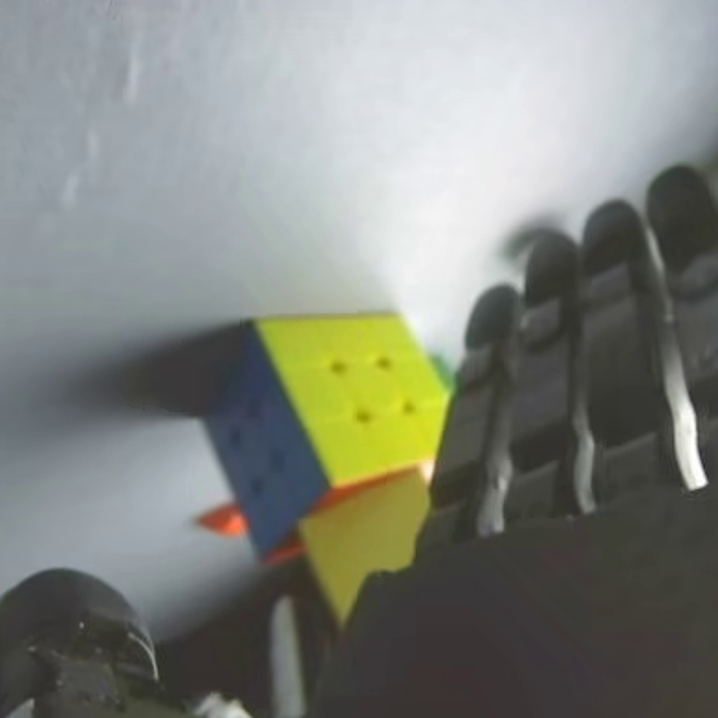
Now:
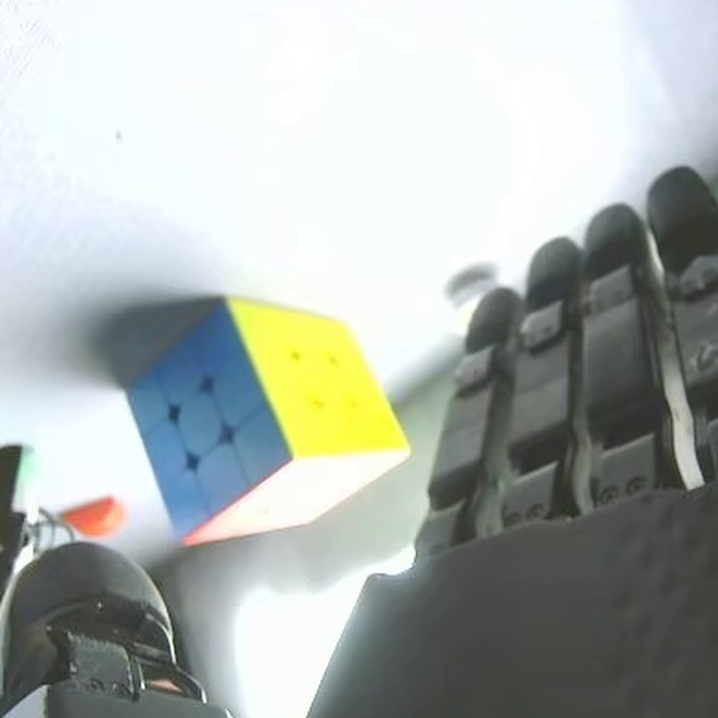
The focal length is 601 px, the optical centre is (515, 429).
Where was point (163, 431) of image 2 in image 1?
[232, 456]
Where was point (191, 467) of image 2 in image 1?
[256, 492]
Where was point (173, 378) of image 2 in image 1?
[230, 403]
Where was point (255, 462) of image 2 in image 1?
[302, 488]
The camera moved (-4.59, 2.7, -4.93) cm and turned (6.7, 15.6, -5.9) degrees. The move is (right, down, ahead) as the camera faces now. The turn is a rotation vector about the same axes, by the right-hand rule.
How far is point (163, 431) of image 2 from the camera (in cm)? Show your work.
Same point in image 1: (232, 456)
Lens distortion: small
With the camera's turn undone = (232, 456) rotated by (-6.7, -15.6, 5.9) degrees = (-14, 495)
Parallax in x = -14 - 163 = -177 px
Pixels from centre = -14 - 515 = -529 px
Depth = (focal length * move right - pixels from centre * move ahead) / parallax = (601 * (-4.59) - (-529) * (-4.93)) / (-177) = (-2758.59 - 2607.97) / (-177) = -5366.56 / (-177) = 30.3 cm
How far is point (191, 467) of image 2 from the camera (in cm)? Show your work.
Same point in image 1: (256, 492)
Lens distortion: small
With the camera's turn undone = (256, 492) rotated by (-6.7, -15.6, 5.9) degrees = (11, 541)
Parallax in x = 11 - 191 = -180 px
Pixels from centre = 11 - 515 = -504 px
Depth = (focal length * move right - pixels from centre * move ahead) / parallax = (601 * (-4.59) - (-504) * (-4.93)) / (-180) = (-2758.59 - 2484.72) / (-180) = -5243.31 / (-180) = 29.1 cm
